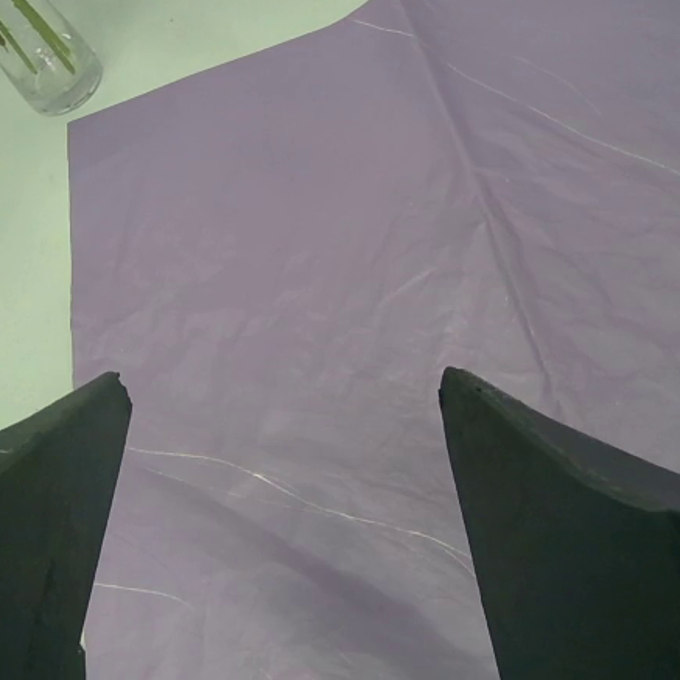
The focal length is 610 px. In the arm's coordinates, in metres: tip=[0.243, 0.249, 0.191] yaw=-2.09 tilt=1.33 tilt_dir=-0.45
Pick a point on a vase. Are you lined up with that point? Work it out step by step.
Vase: pixel (33, 42)
Going straight down, the gripper lands at: (380, 496)
Offset right in the image ≈ -0.225 m
Offset up in the image ≈ 0.319 m
Image right, in the arm's axes = (cos(yaw), sin(yaw)) = (cos(-2.09), sin(-2.09)) = (-0.496, -0.868)
Image up, in the arm's axes = (-sin(yaw), cos(yaw)) = (0.868, -0.496)
Move = offset right · image right + offset up · image up = -0.225 · (-0.496, -0.868) + 0.319 · (0.868, -0.496) = (0.388, 0.037) m
New position = tip + move = (0.243, 0.249) + (0.388, 0.037) = (0.631, 0.286) m
Length of the move = √(0.388² + 0.037²) = 0.390 m
Lined up (within 0.02 m)? 0.390 ≥ 0.02, so no
